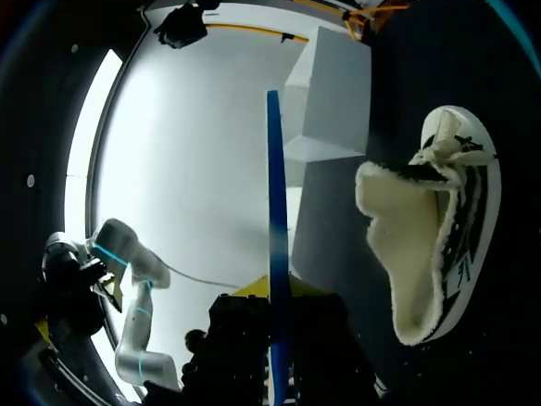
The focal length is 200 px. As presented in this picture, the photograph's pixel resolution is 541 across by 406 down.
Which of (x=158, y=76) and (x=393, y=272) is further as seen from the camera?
(x=158, y=76)

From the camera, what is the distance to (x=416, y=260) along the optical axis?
0.499 feet

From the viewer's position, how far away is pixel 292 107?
0.66 meters

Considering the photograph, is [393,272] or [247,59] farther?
[247,59]

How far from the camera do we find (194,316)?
159.0 centimetres

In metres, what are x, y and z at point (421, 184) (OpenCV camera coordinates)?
(0.093, -0.012, 0.095)

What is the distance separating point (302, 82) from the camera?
59.9cm

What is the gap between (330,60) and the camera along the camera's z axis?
310 mm

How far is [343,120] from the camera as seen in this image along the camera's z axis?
0.34 metres

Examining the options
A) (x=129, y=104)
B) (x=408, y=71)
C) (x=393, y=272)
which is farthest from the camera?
(x=129, y=104)

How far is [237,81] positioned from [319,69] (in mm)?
1473

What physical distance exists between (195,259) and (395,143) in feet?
5.48

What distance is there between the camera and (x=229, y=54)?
1.43 m

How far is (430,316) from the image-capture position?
4.84 inches

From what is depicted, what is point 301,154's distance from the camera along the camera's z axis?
1.792ft

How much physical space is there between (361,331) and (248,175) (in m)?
1.43

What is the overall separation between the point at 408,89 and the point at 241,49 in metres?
1.83

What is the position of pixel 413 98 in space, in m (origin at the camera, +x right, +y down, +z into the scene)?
(0.222, -0.167, 0.214)

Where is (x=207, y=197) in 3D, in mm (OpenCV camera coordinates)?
(-520, -43, 1550)

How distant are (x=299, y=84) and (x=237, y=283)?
1.60 metres

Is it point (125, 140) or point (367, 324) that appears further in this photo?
point (125, 140)

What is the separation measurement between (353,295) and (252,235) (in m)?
1.36

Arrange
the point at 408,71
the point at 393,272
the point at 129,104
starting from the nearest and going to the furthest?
the point at 393,272
the point at 408,71
the point at 129,104
